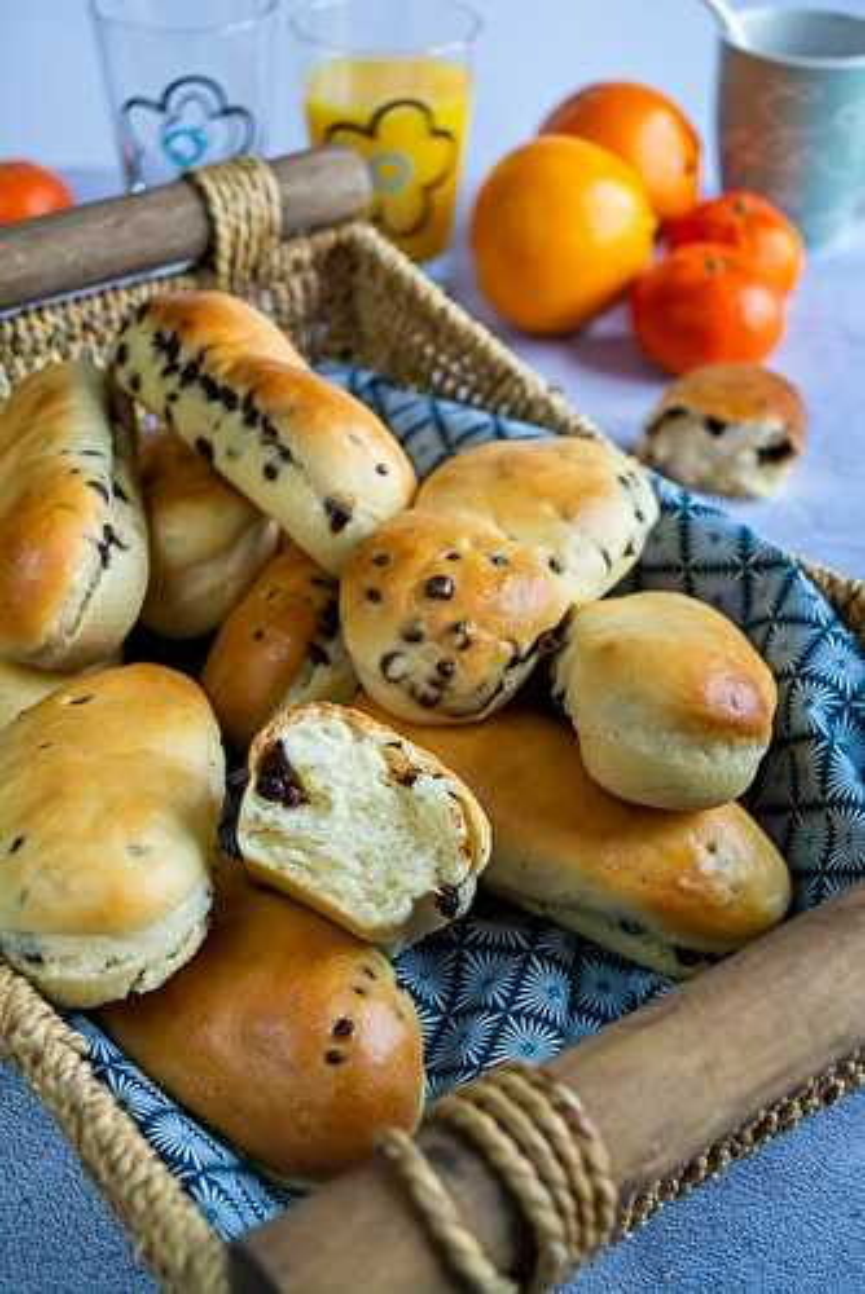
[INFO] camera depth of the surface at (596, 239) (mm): 891
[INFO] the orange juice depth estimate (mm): 920
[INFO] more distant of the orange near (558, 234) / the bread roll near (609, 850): orange
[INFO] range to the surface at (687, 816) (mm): 637
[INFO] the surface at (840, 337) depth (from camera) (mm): 931
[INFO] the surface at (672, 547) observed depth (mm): 708
